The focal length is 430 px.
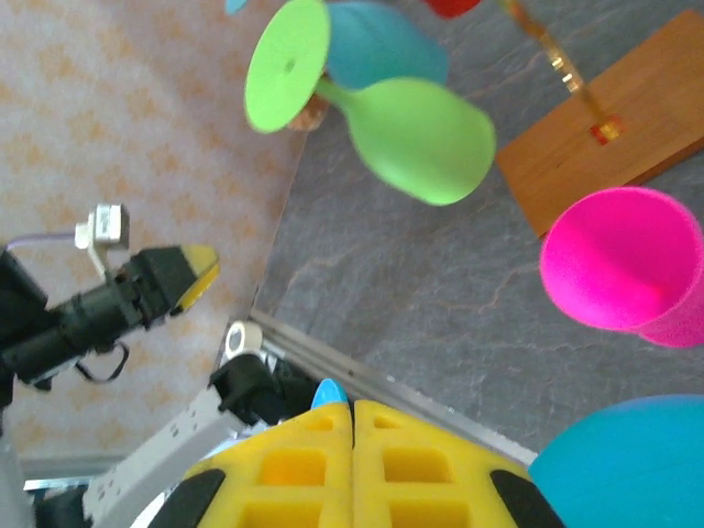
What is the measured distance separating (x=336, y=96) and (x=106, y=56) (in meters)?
0.610

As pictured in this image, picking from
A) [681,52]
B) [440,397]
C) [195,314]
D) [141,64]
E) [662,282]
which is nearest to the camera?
[662,282]

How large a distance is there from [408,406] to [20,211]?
63.0 cm

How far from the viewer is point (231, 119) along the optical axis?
825 millimetres

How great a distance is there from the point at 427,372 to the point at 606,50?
15.96 inches

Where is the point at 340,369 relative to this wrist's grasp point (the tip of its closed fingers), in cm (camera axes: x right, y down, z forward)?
(-2.4, 12.2, 52.8)

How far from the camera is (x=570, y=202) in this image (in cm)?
41.9

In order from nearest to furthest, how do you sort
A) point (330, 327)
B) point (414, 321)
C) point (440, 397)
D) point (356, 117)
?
point (356, 117) → point (440, 397) → point (414, 321) → point (330, 327)

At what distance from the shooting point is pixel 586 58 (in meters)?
0.466

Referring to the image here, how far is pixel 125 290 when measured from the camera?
0.390 metres

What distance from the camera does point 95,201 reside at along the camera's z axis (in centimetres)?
69.8

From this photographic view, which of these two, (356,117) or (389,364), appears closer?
(356,117)

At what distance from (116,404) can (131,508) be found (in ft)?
1.030

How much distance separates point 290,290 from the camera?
2.478ft

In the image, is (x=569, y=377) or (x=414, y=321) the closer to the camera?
(x=569, y=377)

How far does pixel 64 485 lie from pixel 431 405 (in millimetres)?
624

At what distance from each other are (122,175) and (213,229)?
0.606 ft

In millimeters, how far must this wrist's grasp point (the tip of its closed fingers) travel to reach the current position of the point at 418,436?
23

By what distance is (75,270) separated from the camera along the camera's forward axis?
695mm

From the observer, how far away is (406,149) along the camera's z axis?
11.11 inches

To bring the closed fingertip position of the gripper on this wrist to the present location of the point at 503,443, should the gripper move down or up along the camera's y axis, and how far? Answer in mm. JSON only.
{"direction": "down", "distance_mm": 149}

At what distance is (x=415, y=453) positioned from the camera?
0.232 feet

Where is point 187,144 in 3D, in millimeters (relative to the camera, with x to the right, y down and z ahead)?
(-307, -211, 779)

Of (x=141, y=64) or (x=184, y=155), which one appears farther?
(x=184, y=155)

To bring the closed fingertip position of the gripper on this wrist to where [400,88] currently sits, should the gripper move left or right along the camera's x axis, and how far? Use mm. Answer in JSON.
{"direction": "right", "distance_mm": 29}

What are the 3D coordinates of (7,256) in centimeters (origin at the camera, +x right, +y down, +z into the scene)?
(-29.2, -0.3, 35.6)

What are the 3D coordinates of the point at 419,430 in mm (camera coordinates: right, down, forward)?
(11, 30, 76)
